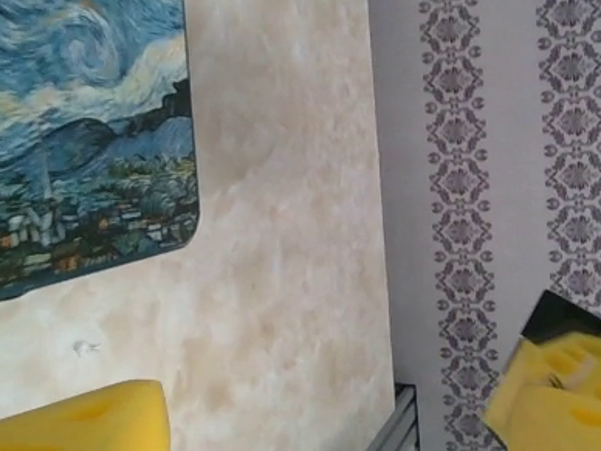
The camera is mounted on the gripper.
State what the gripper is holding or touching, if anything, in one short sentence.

The gripper doesn't appear to be holding anything.

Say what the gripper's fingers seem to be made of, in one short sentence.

They seem to be made of yellow plastic.

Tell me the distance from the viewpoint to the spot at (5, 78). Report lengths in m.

0.164 m

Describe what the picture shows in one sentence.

A gripper with yellow fingers is over a beige mottled surface with a mat printed with a swirling Starry Night-style painting, next to grey patterned wallpaper or fabric.

